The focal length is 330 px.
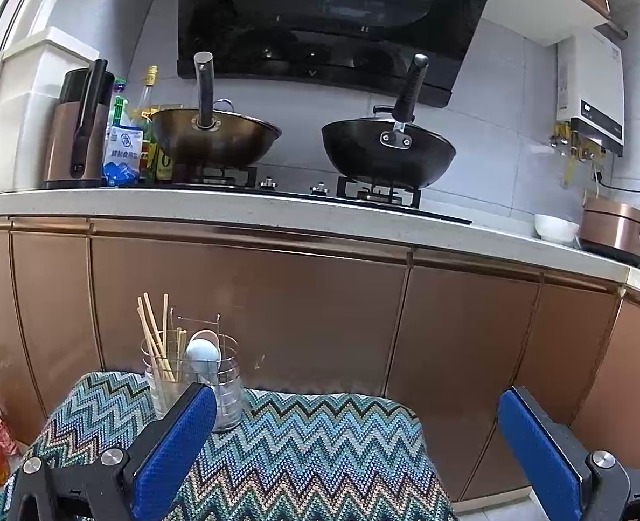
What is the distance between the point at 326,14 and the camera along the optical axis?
0.729m

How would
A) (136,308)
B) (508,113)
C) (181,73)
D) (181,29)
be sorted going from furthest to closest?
1. (508,113)
2. (181,73)
3. (181,29)
4. (136,308)

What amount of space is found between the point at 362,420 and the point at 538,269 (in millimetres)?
444

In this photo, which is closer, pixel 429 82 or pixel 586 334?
pixel 586 334

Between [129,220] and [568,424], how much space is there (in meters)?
1.150

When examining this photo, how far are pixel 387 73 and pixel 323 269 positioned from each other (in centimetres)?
76.4

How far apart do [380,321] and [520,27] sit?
51.06 inches

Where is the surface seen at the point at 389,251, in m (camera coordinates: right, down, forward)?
(0.112, -0.016, 0.530)

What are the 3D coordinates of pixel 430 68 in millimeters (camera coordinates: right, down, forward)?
(326, -617, 885)

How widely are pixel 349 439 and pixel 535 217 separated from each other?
3.458 ft

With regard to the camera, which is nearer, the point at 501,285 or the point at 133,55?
the point at 501,285

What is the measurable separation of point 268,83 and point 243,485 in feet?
3.584

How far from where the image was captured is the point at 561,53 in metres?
0.913

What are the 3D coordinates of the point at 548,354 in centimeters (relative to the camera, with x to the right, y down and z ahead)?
(51.1, 20.5, 59.8)

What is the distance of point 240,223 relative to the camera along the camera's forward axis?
1.670 feet

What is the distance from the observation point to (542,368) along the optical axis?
1.984 ft

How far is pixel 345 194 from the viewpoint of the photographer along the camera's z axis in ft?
2.716

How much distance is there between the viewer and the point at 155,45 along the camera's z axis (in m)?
0.936

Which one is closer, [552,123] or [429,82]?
[429,82]

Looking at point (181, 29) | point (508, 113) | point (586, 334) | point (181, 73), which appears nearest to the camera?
point (586, 334)

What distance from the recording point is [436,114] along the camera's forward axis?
1030mm

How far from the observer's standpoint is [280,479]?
0.367 metres

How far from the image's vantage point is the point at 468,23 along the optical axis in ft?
2.395
